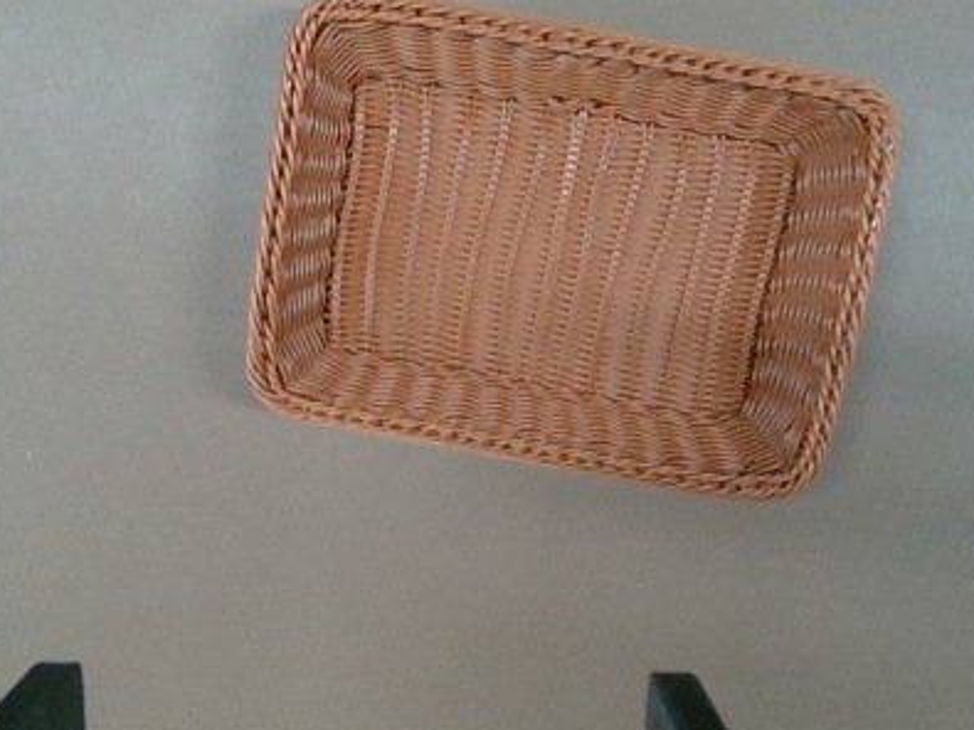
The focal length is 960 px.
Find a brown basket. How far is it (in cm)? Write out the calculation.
Location: (558, 242)
Opposite edges: (269, 190), (863, 301)
Apparent size = √((863 - 269)² + (301 - 190)²) = 604 px
Actual size ≈ 34.2 cm
Depth = focal length · actual size / apparent size = 960 · 34.2 / 604 = 54.4 cm
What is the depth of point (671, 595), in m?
0.64
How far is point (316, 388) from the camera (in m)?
0.58
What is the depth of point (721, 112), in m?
0.56
